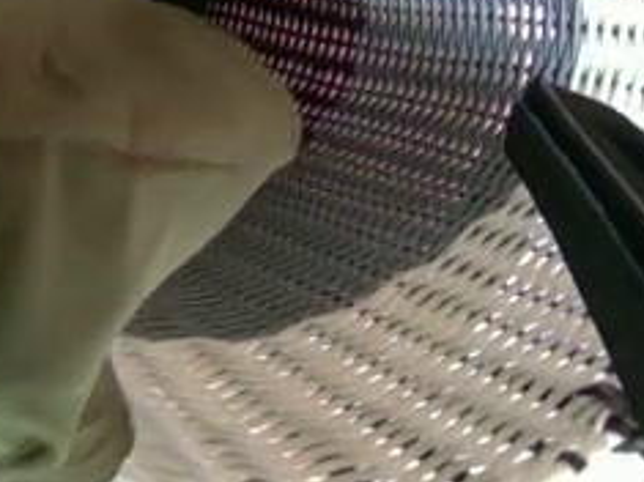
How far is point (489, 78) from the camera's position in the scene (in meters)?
0.566

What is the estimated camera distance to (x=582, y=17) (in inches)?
21.13

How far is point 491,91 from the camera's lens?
1.824 ft

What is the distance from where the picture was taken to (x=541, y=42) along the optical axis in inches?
21.74
